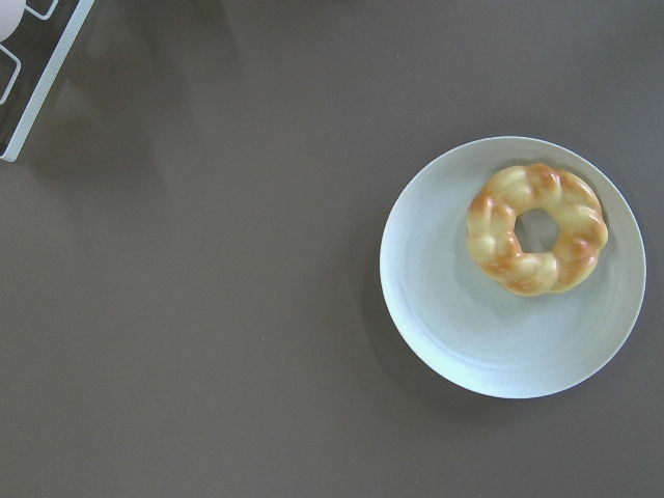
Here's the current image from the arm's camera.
### What is the Euclidean distance between the surface at [628, 439] and the donut at pixel [538, 229]?
[A] 26.6 centimeters [B] 40.5 centimeters [C] 17.5 centimeters [D] 11.5 centimeters
C

### Estimate depth: the donut at pixel [538, 229].
[A] 20.0 centimeters [B] 38.7 centimeters
B

### In this picture, how far from the camera is the surface at [279, 111]?
[A] 23.3 centimeters [B] 73.8 centimeters [C] 41.5 centimeters
C

### From where this photo was taken, how far away is the surface at [267, 105]?
[A] 41.6 centimeters [B] 21.5 centimeters
A

### Estimate depth: the surface at [628, 439].
[A] 21.4 centimeters [B] 64.2 centimeters [C] 37.1 centimeters
C

### distance camera the surface at [454, 273]
[A] 58.7 centimeters [B] 38.8 centimeters
B

### How far back from the lens is the surface at [288, 114]?
[A] 41.4 centimeters [B] 19.6 centimeters [C] 185.3 centimeters [D] 87.6 centimeters
A

